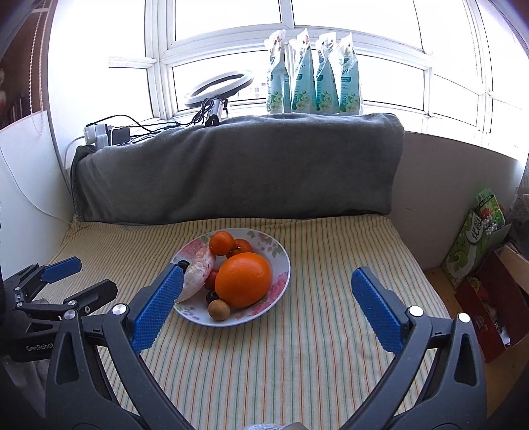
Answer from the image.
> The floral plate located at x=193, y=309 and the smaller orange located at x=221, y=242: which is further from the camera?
smaller orange
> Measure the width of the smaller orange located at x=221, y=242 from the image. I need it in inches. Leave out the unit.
1.4
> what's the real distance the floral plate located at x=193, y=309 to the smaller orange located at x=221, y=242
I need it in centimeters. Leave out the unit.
9.9
